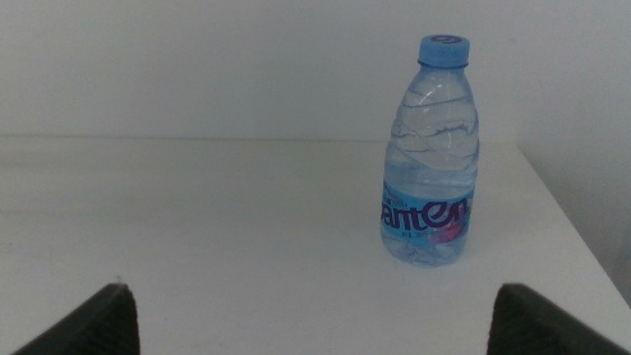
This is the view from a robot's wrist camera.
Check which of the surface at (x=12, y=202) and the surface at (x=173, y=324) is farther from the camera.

The surface at (x=12, y=202) sits farther back.

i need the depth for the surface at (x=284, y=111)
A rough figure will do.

Around 635 mm.

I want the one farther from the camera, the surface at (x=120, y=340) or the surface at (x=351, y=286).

the surface at (x=351, y=286)

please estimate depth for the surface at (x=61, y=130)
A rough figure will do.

649 mm or so.

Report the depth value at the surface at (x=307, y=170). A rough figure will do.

About 589 mm.

